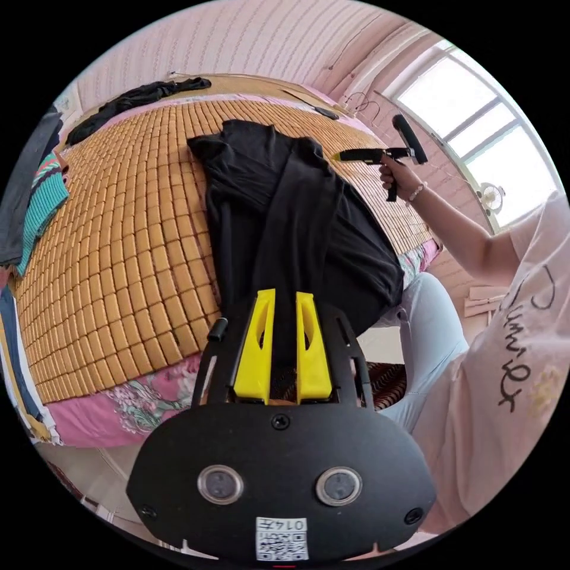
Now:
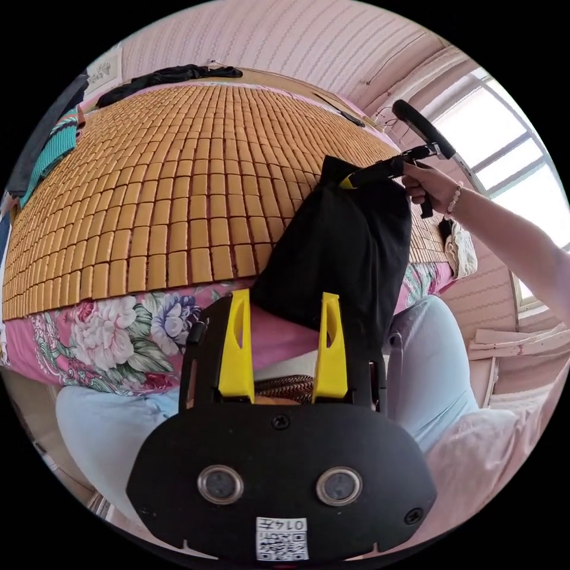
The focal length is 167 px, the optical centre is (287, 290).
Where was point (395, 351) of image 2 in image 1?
[403, 323]
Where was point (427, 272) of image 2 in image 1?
[416, 255]
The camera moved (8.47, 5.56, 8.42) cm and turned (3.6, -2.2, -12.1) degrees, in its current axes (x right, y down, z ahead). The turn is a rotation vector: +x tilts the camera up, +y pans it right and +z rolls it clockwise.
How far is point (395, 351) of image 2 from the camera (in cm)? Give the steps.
Same point in image 1: (403, 323)
Lens distortion: too large to triangulate
Depth ≈ 29.7 cm
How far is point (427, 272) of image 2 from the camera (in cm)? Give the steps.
Same point in image 1: (416, 255)
Lens distortion: too large to triangulate
Depth ≈ 36.0 cm
